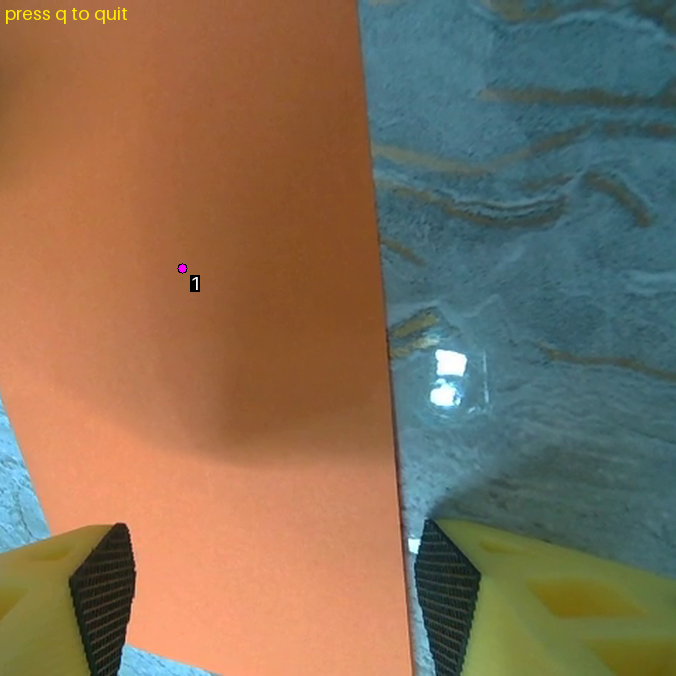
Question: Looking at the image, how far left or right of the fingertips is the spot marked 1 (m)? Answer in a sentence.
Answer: It comes to 0.015 m left.

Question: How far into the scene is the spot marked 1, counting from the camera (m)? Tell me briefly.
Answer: Maybe 0.092 m.

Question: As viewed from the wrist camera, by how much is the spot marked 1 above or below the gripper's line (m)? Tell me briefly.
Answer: A correction of 0.043 m up.

